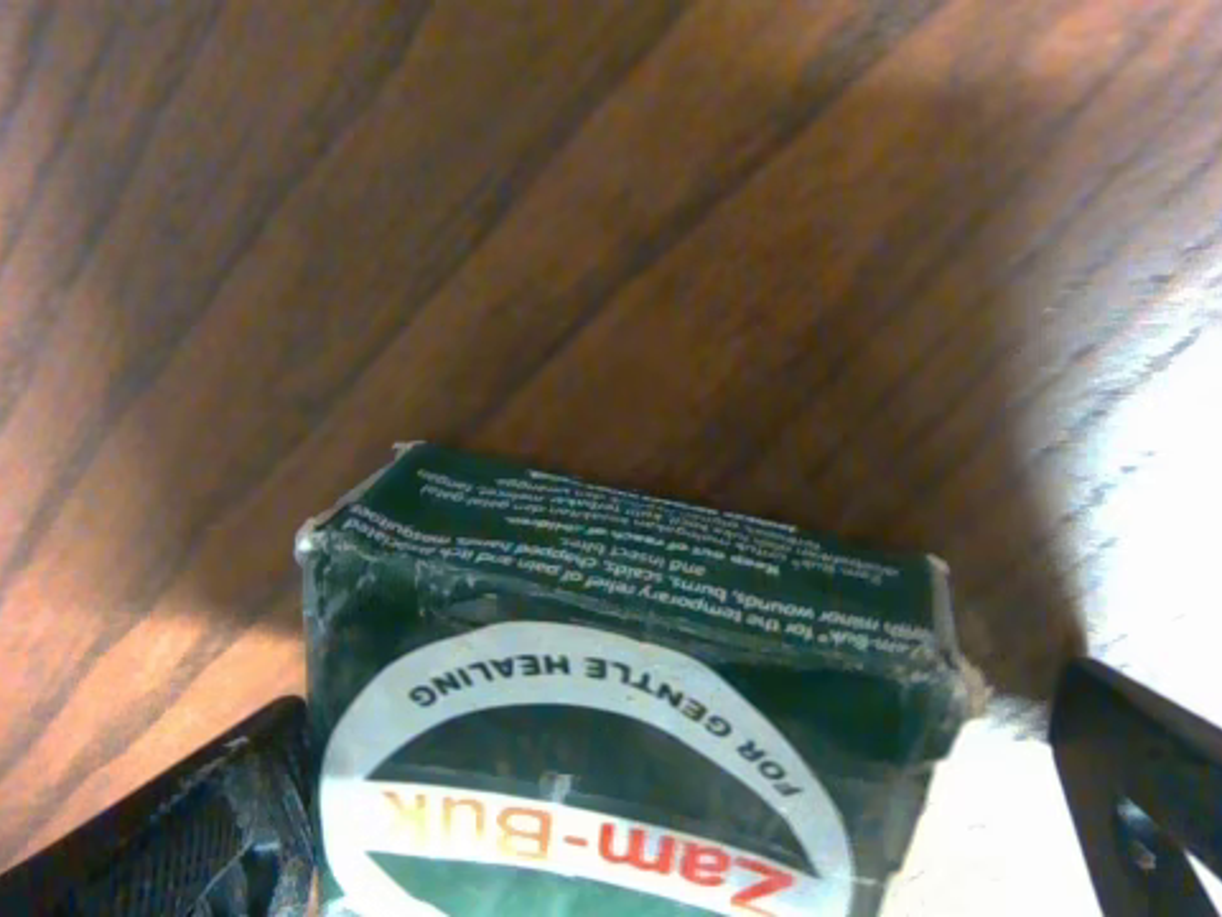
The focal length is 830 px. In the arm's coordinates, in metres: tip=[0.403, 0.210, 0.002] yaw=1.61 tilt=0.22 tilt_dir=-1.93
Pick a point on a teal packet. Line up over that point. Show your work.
Teal packet: at (637, 689)
Going straight down, the gripper lands at: (670, 758)
Error right in the image ≈ 0.000 m
Error up in the image ≈ 0.020 m
Image right, in the arm's axes = (cos(yaw), sin(yaw)) = (cos(1.61), sin(1.61)) = (-0.039, 0.999)
Image up, in the arm's axes = (-sin(yaw), cos(yaw)) = (-0.999, -0.039)
Move = error right × image right + error up × image up = 0.000 × (-0.039, 0.999) + 0.020 × (-0.999, -0.039) = (-0.020, -0.001) m
Target = tip + move = (0.403, 0.210) + (-0.020, -0.001) = (0.383, 0.209) m
Length of the move = √((-0.020)² + (-0.001)²) = 0.02002 m
Lined up before moving (within 0.02 m)? 0.02002 ≥ 0.02, so no
